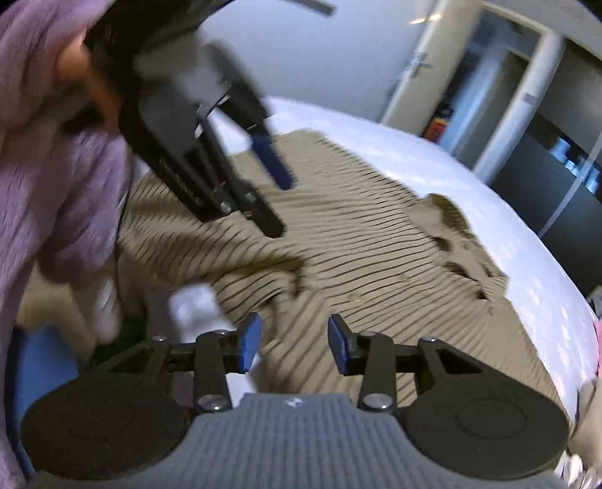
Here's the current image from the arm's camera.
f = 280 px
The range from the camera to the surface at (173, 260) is ten inches.
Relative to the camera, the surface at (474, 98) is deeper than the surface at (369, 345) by eighty-eight inches.
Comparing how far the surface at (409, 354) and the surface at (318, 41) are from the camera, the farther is the surface at (318, 41).
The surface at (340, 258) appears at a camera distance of fourteen inches.
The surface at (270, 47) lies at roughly fifty-six inches from the camera.
